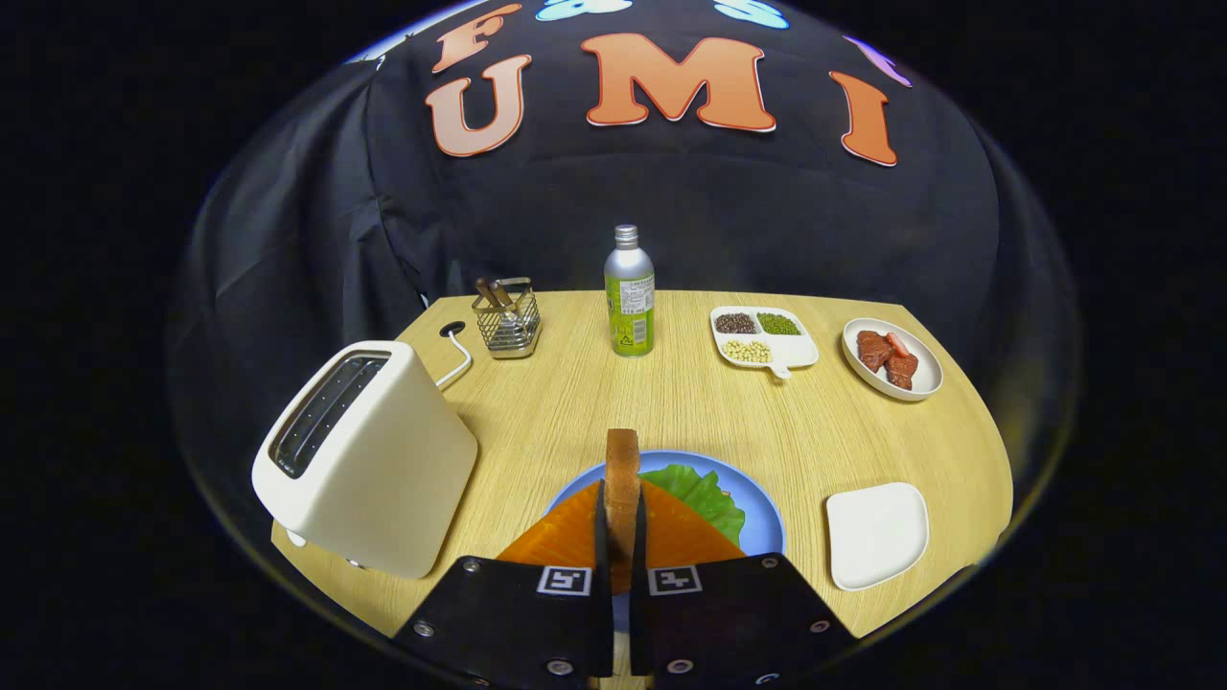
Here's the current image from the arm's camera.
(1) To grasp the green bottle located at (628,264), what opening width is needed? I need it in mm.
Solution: 61 mm
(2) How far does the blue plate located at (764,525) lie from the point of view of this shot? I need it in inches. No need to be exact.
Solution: 8 in
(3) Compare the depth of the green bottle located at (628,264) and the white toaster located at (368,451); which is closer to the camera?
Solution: the white toaster
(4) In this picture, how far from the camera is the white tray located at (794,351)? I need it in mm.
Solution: 417 mm
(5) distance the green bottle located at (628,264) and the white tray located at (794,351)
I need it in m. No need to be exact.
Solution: 0.28 m
